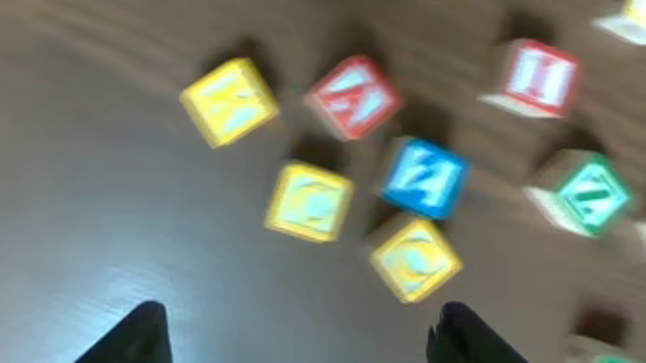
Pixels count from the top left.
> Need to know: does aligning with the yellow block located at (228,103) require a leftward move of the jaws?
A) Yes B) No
A
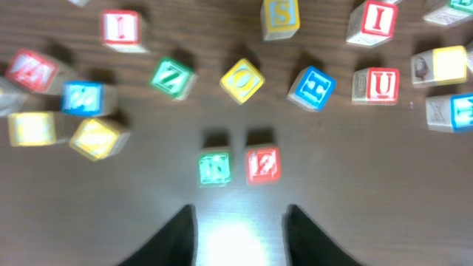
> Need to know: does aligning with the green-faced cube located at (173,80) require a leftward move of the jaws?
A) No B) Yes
B
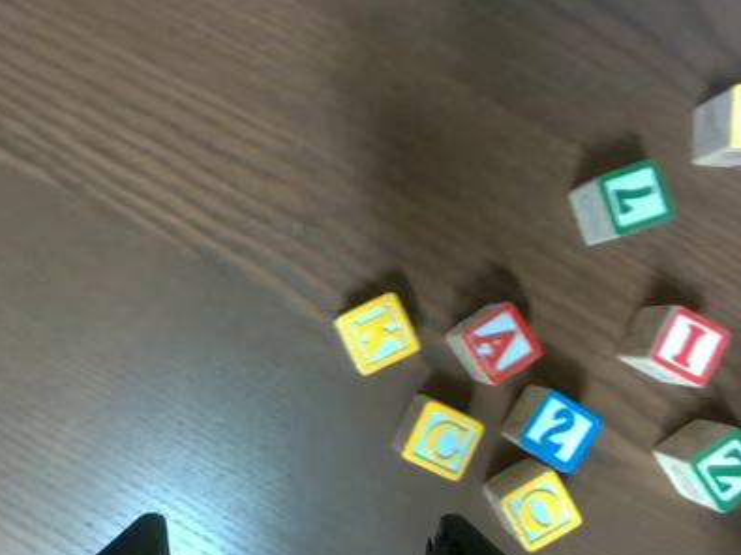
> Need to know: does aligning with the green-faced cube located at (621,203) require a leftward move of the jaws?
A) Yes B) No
B
